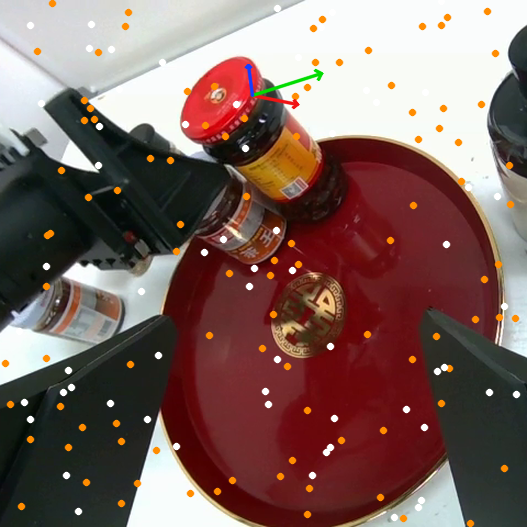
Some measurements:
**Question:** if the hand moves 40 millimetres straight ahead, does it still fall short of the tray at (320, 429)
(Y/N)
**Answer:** N

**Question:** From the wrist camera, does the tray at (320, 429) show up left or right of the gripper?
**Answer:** right

